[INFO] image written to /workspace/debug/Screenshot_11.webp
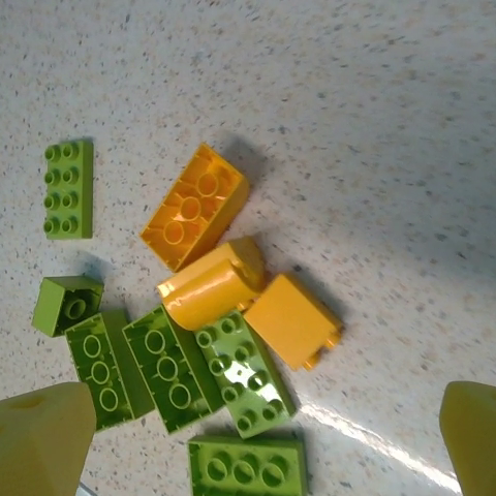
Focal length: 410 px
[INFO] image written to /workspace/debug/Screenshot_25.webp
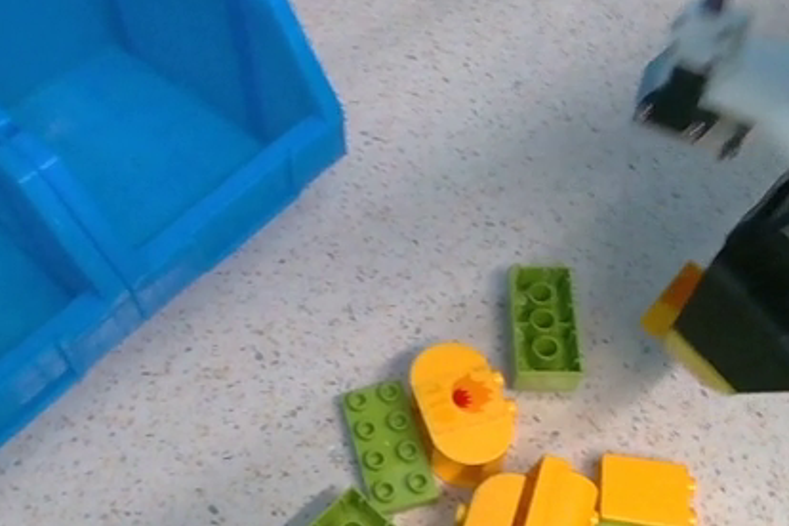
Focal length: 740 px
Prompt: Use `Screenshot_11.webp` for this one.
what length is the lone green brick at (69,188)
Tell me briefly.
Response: The actual length of the lone green brick at (69,188) is close to 0.063 meters.

